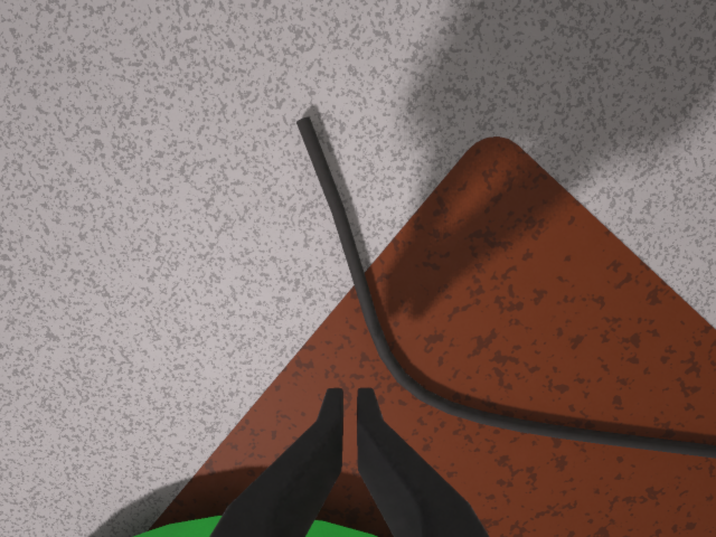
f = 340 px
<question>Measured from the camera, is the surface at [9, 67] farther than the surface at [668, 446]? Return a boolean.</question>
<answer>false</answer>
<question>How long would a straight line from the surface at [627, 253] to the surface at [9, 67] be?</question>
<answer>approx. 9.9 inches</answer>
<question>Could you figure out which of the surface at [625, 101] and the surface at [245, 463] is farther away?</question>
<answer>the surface at [245, 463]</answer>
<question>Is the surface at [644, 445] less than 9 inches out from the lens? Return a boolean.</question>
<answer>true</answer>
